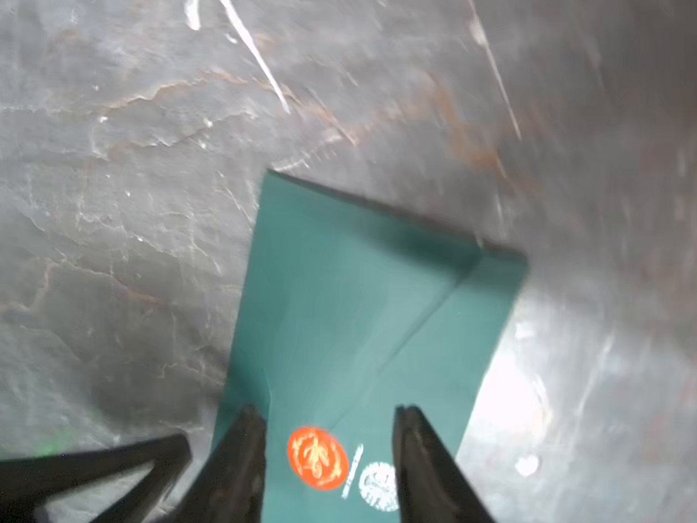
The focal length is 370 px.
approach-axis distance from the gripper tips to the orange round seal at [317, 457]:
1.7 in.
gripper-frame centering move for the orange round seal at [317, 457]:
0.3 in left, 3.4 in down.
